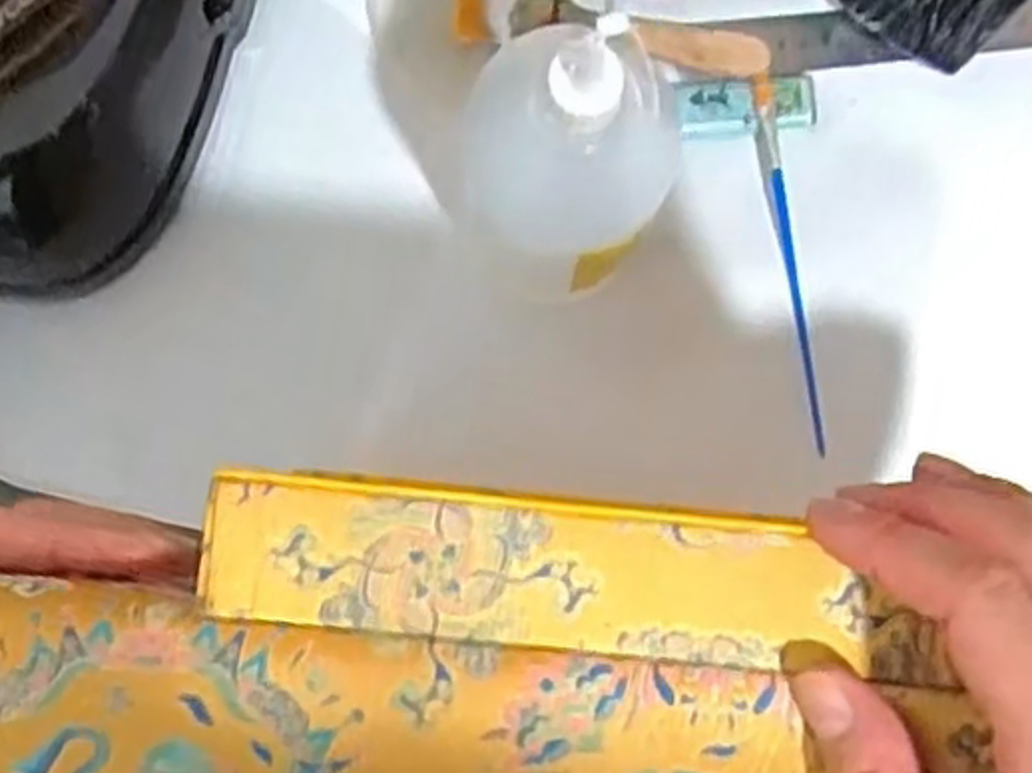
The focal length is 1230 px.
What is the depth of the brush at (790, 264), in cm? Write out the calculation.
Edge pixels: (761, 75), (816, 450)
Physical size across the line of sight: about 16.4 cm
Size in pixels = sqrt((816 - 761)^2 + (450 - 75)^2) = 379 px
Distance = focal length * physical size / size in pixels = 1230 * 16.4 / 379 = 53.2 cm
